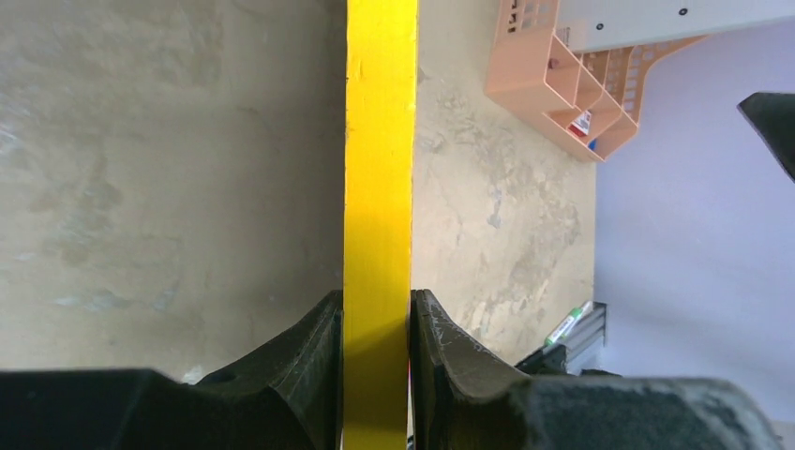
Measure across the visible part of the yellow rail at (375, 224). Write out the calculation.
Real span ~ 1.9 cm
Edge pixels: (344, 224), (411, 225)
Span in pixels = sqrt((411 - 344)**2 + (225 - 224)**2) = 67 px
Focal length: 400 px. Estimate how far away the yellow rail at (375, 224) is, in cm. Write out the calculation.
Depth = focal length * real span / span in pixels = 400 * 1.9 / 67 = 11.3 cm
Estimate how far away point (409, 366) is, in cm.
11.6
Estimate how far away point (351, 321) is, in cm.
11.4
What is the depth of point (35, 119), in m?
0.245
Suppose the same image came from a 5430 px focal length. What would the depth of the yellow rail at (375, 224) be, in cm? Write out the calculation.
Depth = focal length * real span / span in pixels = 5430 * 1.9 / 67 = 154.0 cm
